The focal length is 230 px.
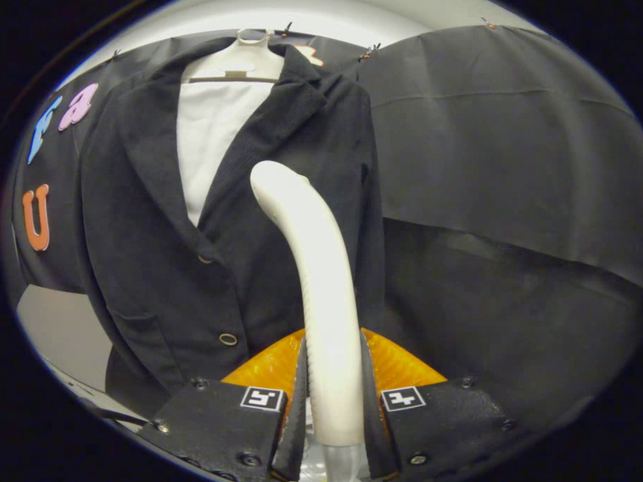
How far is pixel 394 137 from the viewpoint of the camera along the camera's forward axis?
524 millimetres

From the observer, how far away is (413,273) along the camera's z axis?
1.758 feet

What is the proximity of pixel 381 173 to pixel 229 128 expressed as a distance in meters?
0.456

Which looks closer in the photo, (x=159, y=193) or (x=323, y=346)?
(x=323, y=346)

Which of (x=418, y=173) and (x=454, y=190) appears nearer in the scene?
(x=454, y=190)

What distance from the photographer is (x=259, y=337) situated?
0.257m

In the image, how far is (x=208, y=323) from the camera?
0.733ft

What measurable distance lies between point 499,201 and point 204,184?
18.24 inches

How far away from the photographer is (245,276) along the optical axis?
236 millimetres

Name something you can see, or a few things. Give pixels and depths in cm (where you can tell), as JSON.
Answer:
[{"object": "dark jacket", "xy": [220, 215], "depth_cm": 21.3}, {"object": "white garment steamer", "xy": [322, 278], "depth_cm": 11.2}, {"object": "white shirt", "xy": [213, 131], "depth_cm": 19.4}, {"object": "pale hanger", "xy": [242, 57]}]

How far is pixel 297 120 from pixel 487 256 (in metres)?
0.429

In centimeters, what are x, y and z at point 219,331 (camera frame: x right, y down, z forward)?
(-12.5, 12.3, 23.0)

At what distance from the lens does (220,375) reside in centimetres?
23.7

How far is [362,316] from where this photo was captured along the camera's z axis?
343 mm

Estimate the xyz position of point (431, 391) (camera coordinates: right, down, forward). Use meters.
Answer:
(0.040, 0.067, 0.059)

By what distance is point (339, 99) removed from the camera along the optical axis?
244mm

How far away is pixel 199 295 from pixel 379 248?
25.8 cm

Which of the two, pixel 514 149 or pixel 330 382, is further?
pixel 514 149
